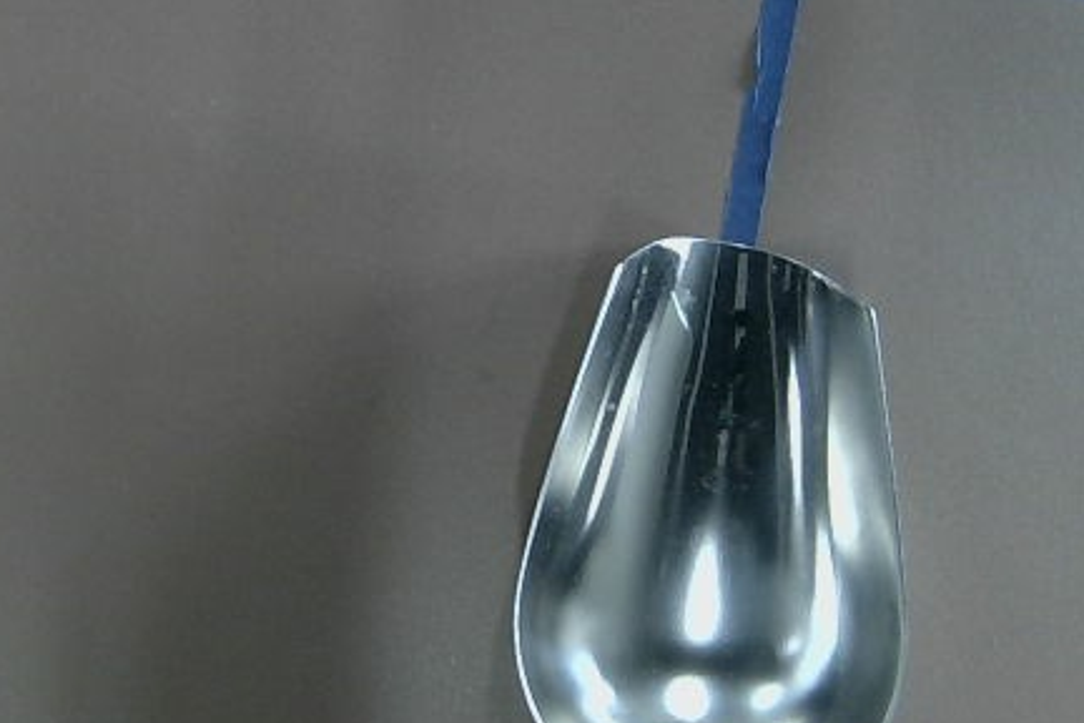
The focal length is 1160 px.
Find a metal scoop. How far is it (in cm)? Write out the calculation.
Position in the image: (708, 606)
Endpoints: (525, 557), (899, 557)
Apparent size = 899 - 525 = 374 px
Actual size: about 9.7 cm
Distance from the camera = focal length * actual size / apparent size = 1160 * 9.7 / 374 = 30.1 cm
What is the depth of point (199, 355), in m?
0.33
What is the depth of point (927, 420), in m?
0.32
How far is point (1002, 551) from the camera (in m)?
0.32
